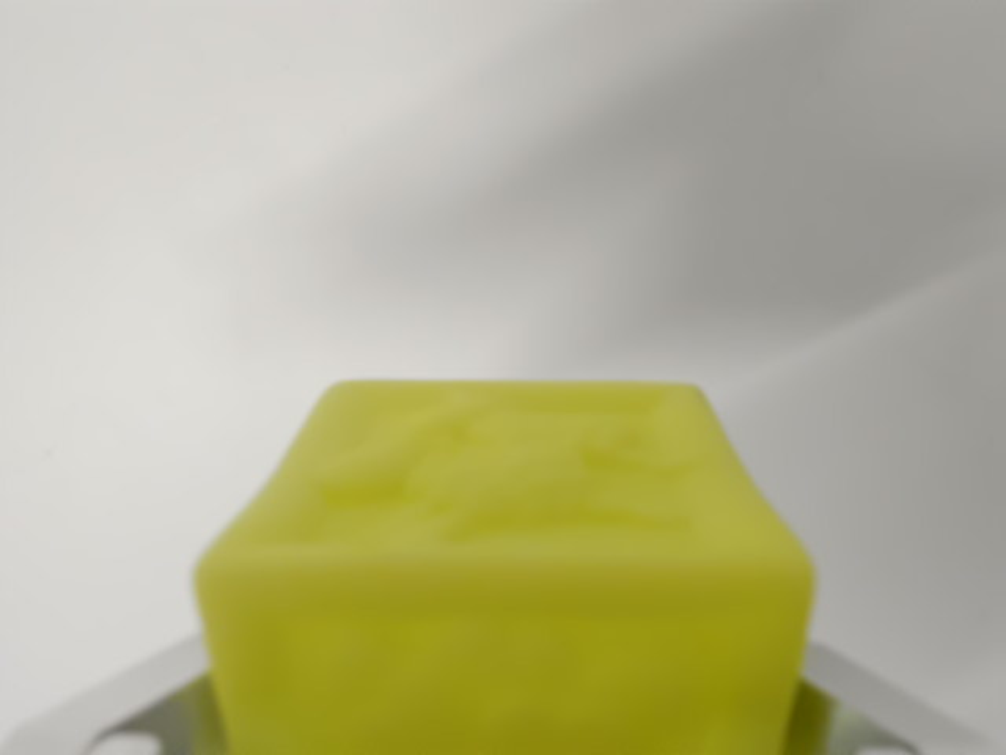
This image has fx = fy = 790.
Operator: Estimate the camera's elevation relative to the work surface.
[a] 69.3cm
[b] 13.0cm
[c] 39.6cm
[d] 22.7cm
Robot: [d]
